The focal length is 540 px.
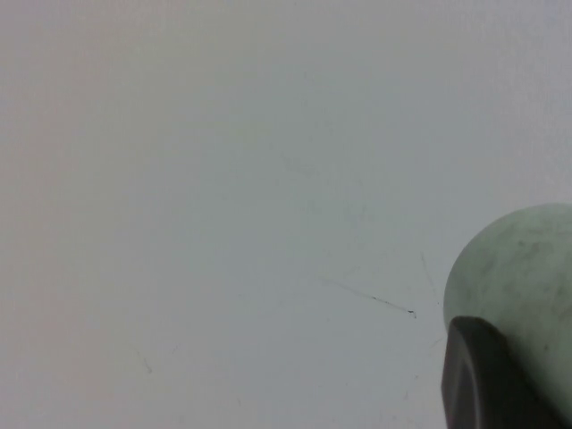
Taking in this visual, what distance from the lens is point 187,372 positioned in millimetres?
438

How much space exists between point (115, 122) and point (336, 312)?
0.226 m

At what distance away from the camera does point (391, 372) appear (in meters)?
0.446

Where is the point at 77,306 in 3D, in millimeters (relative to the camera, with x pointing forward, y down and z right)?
(420, 67, -161)

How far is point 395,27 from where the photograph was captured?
0.408m

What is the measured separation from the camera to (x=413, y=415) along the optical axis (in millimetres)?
451

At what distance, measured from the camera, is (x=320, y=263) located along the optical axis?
17.05 inches

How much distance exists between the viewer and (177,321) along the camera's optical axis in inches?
17.08

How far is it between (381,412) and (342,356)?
5.7 cm

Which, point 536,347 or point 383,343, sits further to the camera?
point 383,343

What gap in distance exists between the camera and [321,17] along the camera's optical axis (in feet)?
1.323

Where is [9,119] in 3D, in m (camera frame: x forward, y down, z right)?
(0.396, -0.072, -0.201)

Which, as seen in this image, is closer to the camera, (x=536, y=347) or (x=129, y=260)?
(x=536, y=347)

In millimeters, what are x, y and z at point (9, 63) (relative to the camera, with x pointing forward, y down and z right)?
(390, -111, -198)

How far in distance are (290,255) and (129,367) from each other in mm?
155

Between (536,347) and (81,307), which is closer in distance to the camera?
(536,347)

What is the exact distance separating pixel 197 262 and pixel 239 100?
130mm

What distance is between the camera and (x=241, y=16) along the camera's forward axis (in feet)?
1.307

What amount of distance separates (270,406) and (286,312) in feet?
0.260

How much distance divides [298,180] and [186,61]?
122 millimetres

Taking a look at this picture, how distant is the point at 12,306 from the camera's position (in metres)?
0.413
